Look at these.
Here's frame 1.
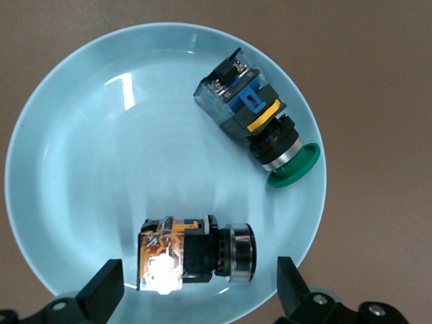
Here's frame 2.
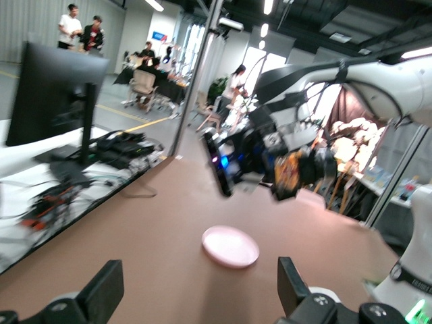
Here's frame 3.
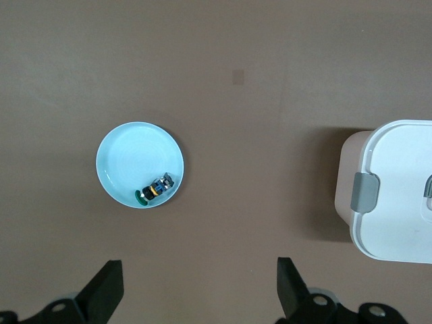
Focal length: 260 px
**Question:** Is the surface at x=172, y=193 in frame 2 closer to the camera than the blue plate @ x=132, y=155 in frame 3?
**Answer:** No

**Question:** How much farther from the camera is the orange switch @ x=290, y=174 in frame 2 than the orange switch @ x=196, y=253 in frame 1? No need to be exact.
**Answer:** 0.33 m

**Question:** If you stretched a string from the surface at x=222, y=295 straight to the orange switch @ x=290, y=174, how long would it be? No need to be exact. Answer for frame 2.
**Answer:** 0.38 m

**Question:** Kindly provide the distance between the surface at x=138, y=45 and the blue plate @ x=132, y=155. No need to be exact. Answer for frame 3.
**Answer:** 0.23 m

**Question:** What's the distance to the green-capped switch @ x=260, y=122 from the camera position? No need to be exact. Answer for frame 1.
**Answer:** 0.14 m

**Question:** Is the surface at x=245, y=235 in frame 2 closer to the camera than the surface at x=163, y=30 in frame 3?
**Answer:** No

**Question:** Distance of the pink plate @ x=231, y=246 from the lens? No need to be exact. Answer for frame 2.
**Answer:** 0.85 m

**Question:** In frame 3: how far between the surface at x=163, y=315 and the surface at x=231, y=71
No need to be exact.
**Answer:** 0.59 m

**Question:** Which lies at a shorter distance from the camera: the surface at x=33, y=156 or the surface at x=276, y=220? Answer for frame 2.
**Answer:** The surface at x=33, y=156

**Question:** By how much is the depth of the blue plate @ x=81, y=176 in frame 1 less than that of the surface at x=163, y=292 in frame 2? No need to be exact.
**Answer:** 0.45 m

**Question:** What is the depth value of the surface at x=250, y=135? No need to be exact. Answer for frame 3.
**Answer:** 0.55 m

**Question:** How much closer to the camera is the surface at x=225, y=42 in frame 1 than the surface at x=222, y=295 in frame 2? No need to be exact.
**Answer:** 0.50 m

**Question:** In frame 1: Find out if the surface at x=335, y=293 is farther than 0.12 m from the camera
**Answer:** Yes

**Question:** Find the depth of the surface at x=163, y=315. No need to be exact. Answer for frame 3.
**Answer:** 0.63 m

